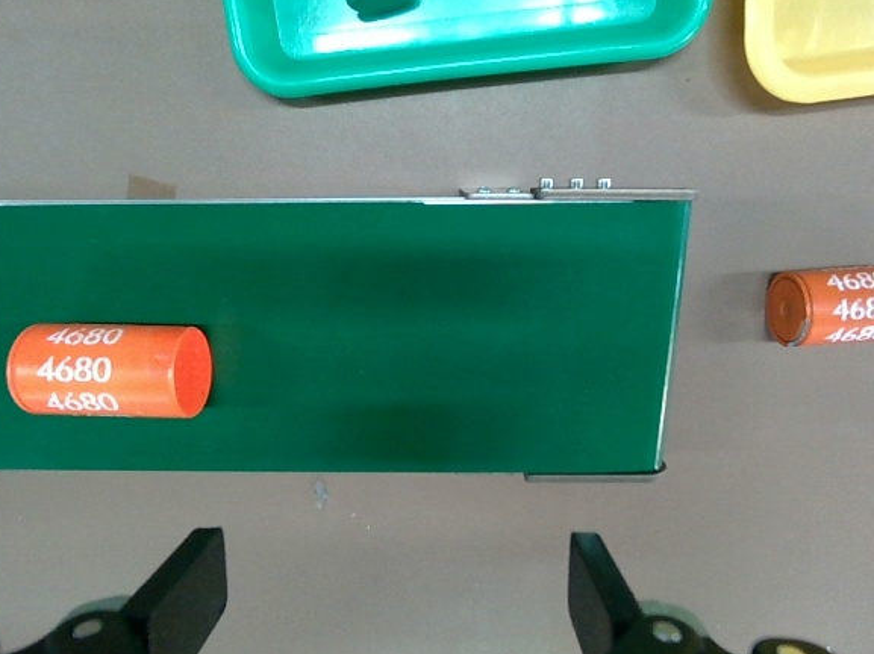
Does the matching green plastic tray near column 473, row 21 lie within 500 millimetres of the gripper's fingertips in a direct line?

yes

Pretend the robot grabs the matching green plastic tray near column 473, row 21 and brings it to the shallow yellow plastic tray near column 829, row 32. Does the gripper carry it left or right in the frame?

right

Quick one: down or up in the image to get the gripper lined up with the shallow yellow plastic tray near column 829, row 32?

up

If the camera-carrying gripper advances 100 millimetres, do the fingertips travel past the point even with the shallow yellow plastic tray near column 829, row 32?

no

